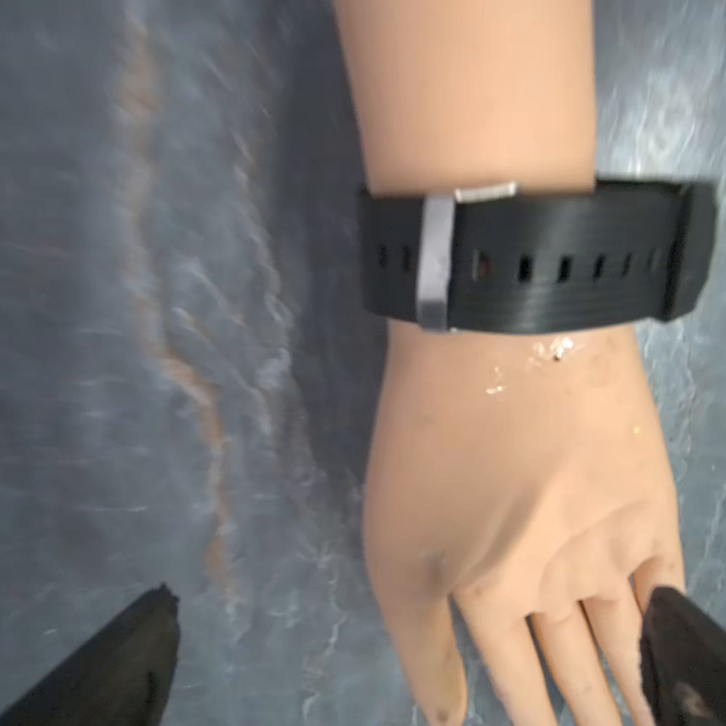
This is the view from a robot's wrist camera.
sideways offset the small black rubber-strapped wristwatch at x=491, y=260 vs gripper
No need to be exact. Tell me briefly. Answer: 16 mm to the right, approximately.
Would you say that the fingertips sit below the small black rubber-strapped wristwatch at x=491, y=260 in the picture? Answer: Yes.
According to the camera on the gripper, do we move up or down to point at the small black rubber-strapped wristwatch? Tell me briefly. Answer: It's up.
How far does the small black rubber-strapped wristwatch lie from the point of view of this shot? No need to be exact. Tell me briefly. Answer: About 87 mm.
